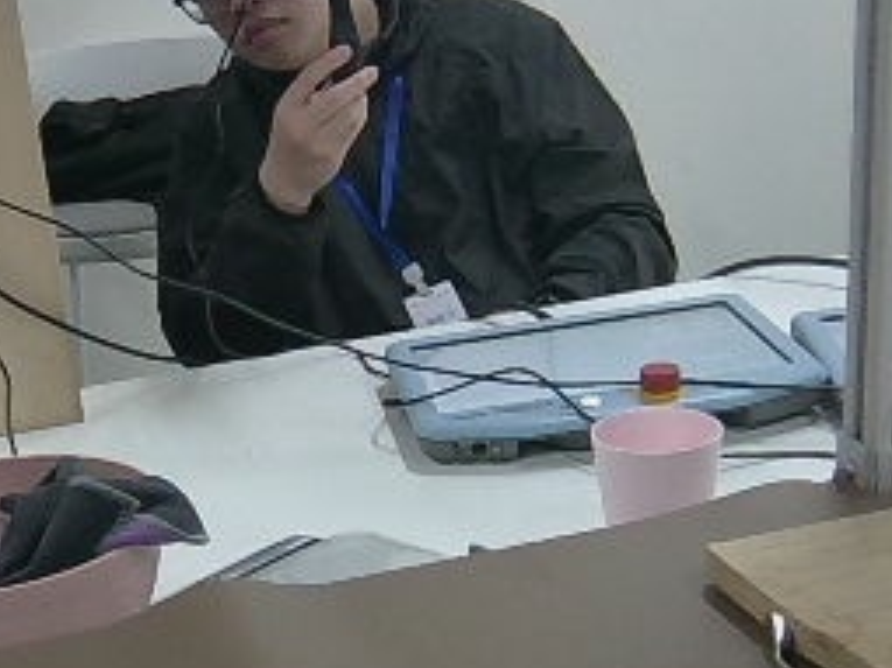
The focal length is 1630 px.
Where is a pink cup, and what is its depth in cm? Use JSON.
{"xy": [659, 449], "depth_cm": 98.3}
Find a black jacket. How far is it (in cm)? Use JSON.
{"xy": [519, 204], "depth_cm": 174.2}
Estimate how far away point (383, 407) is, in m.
1.297
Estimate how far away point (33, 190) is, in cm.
127.9
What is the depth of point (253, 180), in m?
1.607
